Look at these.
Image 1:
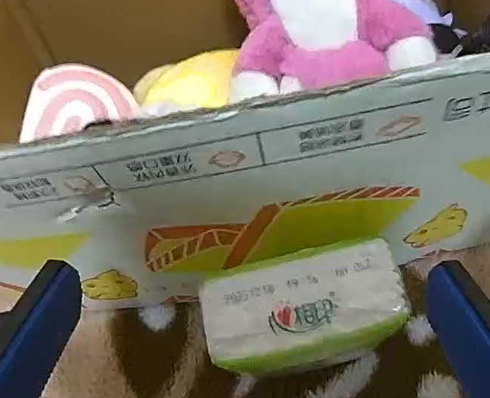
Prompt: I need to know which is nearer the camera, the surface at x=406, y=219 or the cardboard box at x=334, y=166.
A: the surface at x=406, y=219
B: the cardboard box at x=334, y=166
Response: B

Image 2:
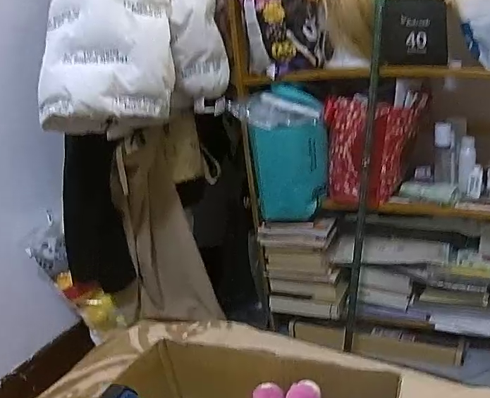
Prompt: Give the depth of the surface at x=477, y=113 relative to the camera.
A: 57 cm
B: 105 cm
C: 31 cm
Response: B

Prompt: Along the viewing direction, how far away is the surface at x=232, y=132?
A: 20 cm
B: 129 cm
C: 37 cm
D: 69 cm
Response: B

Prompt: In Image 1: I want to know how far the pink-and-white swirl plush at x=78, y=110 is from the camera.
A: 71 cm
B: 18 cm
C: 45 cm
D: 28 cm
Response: B

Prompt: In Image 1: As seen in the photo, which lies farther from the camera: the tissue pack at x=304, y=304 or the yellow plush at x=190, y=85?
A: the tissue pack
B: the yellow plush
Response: B

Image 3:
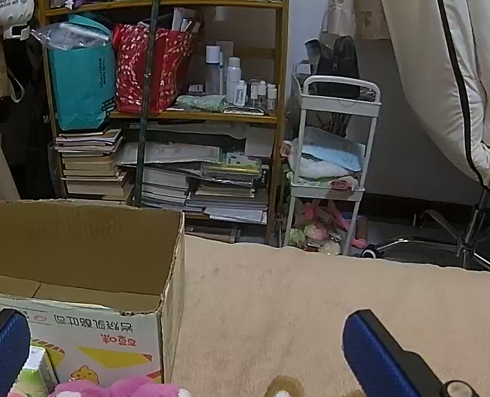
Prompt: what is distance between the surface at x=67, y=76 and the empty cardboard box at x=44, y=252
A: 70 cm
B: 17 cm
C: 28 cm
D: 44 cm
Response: A

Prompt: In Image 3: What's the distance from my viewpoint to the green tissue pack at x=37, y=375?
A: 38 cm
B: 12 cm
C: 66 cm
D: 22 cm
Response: D

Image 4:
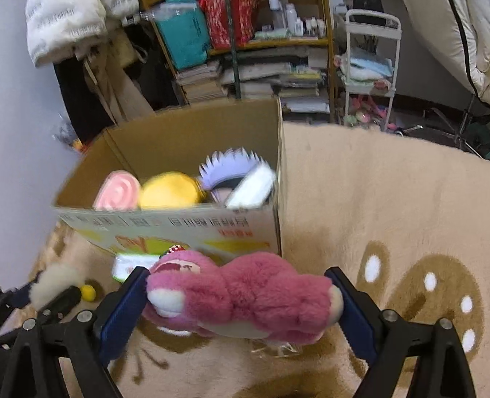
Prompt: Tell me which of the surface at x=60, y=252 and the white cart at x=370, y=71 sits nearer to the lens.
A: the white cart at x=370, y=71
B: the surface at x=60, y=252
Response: B

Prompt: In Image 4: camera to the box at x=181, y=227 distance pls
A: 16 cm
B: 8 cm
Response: A

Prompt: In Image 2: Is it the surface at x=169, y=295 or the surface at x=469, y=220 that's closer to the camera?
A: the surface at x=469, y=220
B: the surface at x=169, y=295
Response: A

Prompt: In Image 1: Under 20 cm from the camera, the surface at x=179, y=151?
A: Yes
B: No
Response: A

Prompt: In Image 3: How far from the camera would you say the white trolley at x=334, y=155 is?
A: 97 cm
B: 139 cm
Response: A

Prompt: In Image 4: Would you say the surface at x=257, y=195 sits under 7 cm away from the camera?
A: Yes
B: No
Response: B

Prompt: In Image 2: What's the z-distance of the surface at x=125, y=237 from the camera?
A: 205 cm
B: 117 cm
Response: B

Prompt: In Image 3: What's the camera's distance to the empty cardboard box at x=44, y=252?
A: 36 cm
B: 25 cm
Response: A

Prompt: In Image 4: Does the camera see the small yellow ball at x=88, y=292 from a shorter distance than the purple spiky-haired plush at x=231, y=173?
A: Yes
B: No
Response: A

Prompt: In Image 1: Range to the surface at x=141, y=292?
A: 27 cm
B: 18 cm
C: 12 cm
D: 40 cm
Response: B

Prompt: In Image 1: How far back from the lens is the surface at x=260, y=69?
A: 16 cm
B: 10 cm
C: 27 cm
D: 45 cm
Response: A

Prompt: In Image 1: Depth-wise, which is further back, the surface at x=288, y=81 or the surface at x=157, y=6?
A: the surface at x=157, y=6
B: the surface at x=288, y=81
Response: A

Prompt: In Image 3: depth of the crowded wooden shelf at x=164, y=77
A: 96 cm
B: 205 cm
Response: A

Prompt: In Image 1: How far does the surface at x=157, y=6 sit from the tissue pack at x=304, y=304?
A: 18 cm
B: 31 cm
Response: A

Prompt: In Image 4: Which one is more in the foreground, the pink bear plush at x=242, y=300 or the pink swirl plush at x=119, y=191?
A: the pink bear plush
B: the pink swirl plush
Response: A

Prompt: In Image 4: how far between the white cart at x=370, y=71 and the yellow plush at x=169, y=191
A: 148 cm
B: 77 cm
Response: B

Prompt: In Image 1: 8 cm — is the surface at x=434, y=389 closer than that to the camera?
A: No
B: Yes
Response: A

